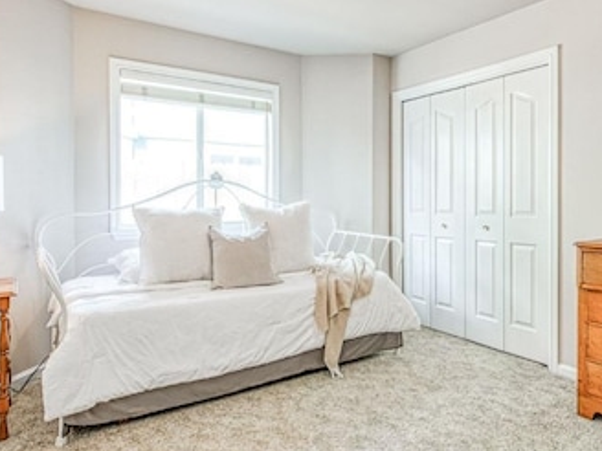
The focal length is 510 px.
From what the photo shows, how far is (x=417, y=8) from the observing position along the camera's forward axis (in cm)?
327

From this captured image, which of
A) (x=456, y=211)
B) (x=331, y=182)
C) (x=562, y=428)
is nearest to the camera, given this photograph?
(x=562, y=428)

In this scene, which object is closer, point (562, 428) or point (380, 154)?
point (562, 428)

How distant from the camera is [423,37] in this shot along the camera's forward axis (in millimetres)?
3916

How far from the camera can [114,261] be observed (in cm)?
377

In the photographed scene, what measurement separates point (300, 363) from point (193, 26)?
2.64m

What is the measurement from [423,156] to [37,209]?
276 cm

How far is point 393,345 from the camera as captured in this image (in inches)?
141

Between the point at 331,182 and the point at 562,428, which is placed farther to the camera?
the point at 331,182

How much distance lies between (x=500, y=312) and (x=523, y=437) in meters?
1.36

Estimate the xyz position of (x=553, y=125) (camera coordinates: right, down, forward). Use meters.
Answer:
(1.59, -0.63, 2.98)

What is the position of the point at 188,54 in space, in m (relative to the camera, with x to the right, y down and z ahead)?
(-0.86, -1.38, 4.20)

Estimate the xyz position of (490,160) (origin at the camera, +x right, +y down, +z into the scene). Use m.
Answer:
(1.40, -0.47, 3.54)

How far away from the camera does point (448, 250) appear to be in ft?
13.2

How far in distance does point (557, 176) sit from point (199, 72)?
9.40 ft

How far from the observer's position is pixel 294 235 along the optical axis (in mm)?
3743

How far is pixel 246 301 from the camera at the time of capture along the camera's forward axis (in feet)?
9.95

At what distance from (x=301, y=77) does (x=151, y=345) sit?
286 cm

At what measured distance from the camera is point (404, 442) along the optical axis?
2.37 metres

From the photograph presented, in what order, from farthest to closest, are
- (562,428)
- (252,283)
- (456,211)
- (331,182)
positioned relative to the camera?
(331,182), (456,211), (252,283), (562,428)

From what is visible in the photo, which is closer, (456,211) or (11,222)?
(11,222)

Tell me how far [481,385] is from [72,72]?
3.40m

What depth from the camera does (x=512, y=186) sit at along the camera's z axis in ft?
11.1
